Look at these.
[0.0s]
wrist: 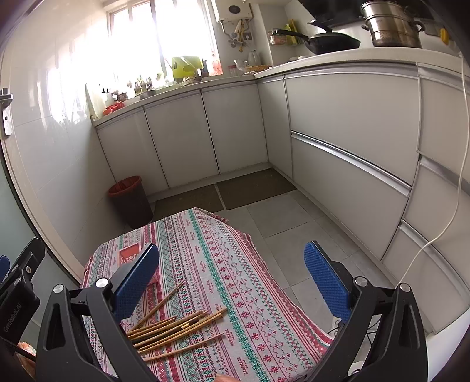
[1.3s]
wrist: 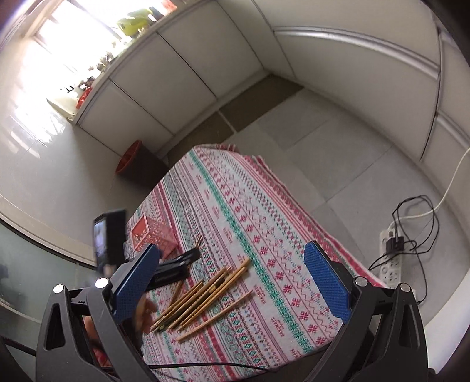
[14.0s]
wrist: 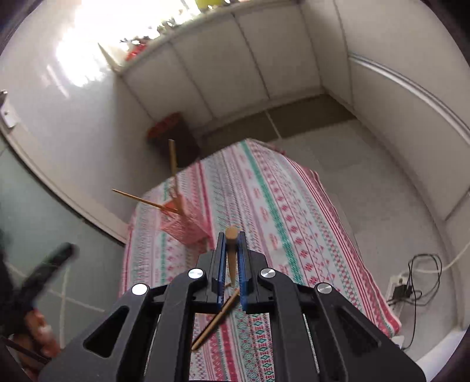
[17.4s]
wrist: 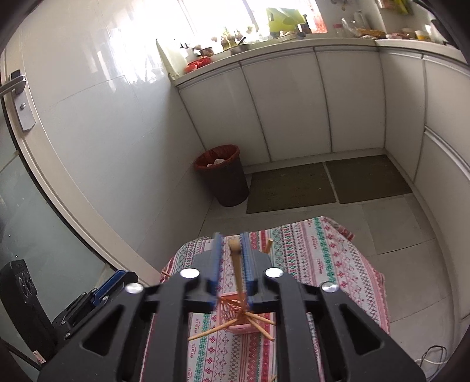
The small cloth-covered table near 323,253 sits 0.400 metres from the camera.
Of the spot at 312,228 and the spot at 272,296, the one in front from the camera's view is the spot at 272,296.
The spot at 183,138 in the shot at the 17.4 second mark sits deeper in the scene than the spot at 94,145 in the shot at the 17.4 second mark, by 0.502 metres.
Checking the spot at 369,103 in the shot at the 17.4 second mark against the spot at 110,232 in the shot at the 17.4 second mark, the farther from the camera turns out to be the spot at 369,103 in the shot at the 17.4 second mark.
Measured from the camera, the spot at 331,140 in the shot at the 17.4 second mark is 0.932 metres away.
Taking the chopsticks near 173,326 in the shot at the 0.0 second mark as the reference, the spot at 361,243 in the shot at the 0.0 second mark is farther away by 0.278 metres.
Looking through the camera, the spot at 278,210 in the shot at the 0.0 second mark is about 1.008 metres away.
